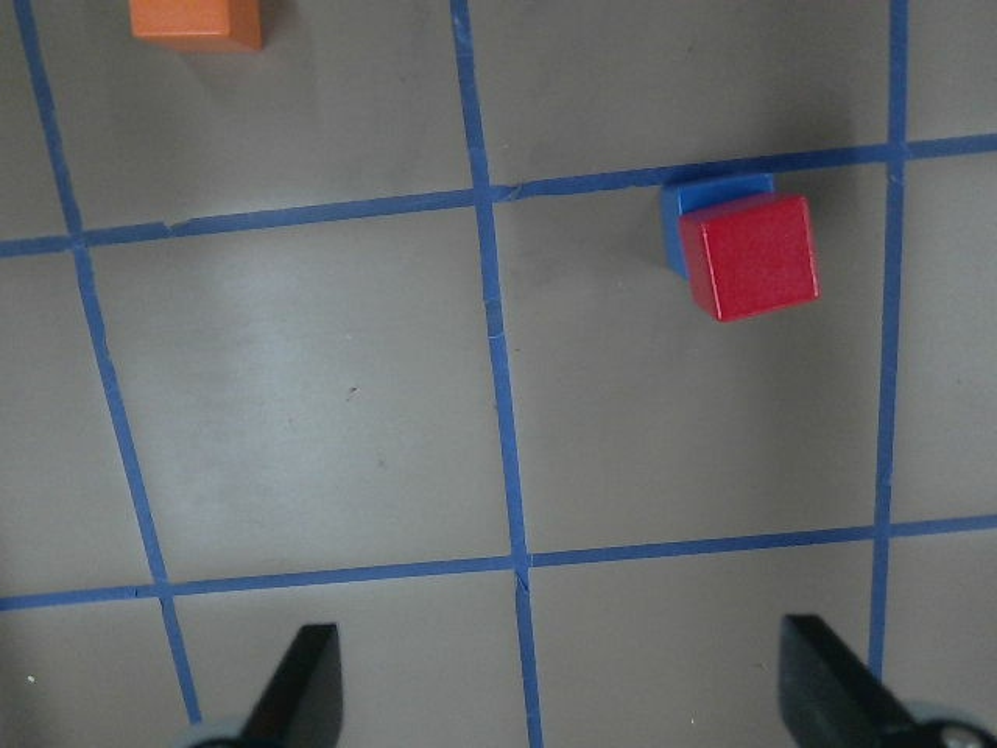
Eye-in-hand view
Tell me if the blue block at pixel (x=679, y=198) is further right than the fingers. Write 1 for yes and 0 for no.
1
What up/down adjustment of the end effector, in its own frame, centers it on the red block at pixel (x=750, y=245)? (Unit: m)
It's 0.10 meters up in the gripper's frame.
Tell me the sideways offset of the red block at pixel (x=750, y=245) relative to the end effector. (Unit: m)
Close to 0.10 meters to the right.
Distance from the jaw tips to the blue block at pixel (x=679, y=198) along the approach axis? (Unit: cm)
23 centimeters along the approach axis.
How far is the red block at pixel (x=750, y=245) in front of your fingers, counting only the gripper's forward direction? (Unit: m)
About 0.19 meters.
